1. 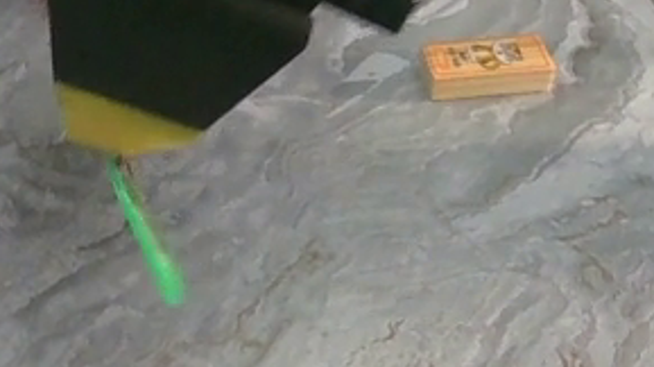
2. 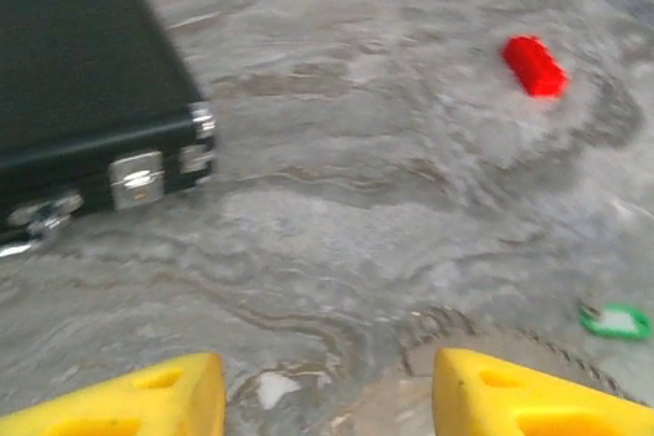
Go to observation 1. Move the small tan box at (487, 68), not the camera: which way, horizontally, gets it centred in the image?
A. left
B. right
A
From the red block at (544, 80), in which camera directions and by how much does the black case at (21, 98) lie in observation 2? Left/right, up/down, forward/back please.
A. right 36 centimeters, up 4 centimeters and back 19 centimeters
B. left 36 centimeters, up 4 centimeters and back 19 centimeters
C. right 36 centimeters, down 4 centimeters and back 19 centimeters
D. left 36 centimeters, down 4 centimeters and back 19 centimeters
D
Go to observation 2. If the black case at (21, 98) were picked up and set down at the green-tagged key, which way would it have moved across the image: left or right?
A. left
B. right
B
